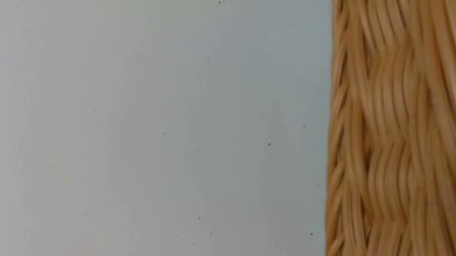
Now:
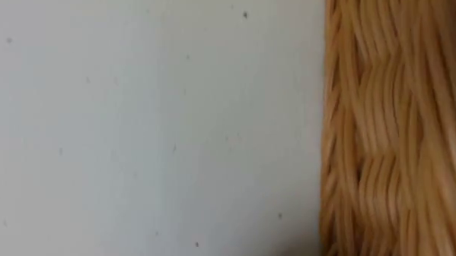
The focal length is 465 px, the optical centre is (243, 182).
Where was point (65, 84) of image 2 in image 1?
[229, 253]
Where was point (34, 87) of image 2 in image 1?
[217, 252]
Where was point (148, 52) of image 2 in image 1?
[268, 244]
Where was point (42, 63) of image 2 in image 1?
[222, 242]
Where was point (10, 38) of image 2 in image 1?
[213, 229]
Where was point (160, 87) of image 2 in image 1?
out of view
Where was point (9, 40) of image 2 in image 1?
[212, 230]
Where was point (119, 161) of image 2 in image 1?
out of view
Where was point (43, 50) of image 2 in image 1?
[225, 236]
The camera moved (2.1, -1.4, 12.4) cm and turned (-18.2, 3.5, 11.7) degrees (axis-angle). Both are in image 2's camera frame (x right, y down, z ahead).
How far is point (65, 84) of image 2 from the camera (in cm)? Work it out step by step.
Same point in image 1: (229, 253)
Lens distortion: small
Without the rotation = (229, 253) rotated by (18.2, -3.5, -11.7) degrees = (200, 109)
Shift in x = 200 - 65 = 135 px
Pixels from centre = 200 - 243 = -43 px
Depth = (focal length * move right - pixels from centre * move ahead) / shift = (465 * 2.1 - (-43) * 12.4) / 135 = (976.5 - (-533.2)) / 135 = 1509.7 / 135 = 11.2 cm
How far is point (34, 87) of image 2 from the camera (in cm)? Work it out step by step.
Same point in image 1: (217, 252)
Lens distortion: small
Without the rotation = (217, 252) rotated by (18.2, -3.5, -11.7) degrees = (188, 111)
Shift in x = 188 - 34 = 154 px
Pixels from centre = 188 - 243 = -55 px
Depth = (focal length * move right - pixels from centre * move ahead) / shift = (465 * 2.1 - (-55) * 12.4) / 154 = (976.5 - (-682)) / 154 = 1658.5 / 154 = 10.8 cm
